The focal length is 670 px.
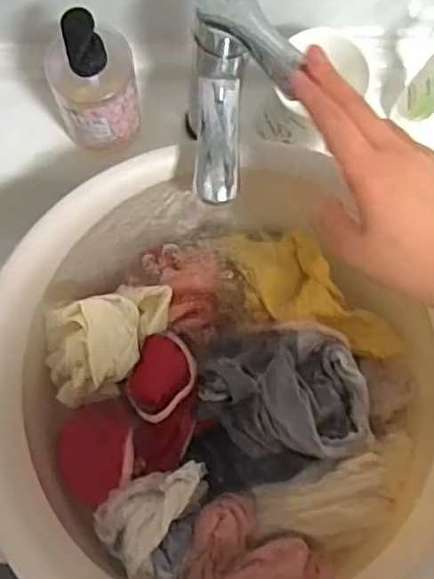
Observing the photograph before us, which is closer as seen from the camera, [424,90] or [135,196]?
[135,196]

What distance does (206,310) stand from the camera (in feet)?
1.736

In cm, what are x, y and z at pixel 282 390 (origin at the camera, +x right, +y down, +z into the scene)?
(4.7, 7.5, 49.6)

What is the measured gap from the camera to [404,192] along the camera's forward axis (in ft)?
1.296

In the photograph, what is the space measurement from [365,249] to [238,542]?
234 mm

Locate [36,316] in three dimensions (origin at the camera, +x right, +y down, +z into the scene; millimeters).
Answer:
(-143, 21, 517)

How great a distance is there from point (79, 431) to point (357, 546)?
231 mm

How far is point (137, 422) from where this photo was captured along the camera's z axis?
50.4cm

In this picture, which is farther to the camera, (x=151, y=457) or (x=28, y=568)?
(x=151, y=457)

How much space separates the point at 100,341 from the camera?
48.7 cm

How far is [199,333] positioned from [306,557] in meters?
0.181

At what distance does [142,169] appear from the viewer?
53.5cm

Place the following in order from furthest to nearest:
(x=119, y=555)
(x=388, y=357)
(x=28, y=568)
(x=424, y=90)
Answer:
1. (x=424, y=90)
2. (x=388, y=357)
3. (x=119, y=555)
4. (x=28, y=568)

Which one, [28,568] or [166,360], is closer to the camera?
[28,568]

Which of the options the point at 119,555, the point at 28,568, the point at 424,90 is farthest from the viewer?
the point at 424,90

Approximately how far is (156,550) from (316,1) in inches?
19.66

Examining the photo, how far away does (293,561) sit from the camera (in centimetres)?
48.6

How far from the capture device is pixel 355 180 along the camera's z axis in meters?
0.409

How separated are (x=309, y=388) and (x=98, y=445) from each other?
0.175 meters

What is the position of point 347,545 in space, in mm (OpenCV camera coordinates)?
(98, 195, 517)

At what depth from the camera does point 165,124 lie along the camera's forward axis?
0.650 meters

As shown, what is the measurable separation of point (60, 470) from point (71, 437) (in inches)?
1.10

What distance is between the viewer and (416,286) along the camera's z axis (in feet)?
1.298
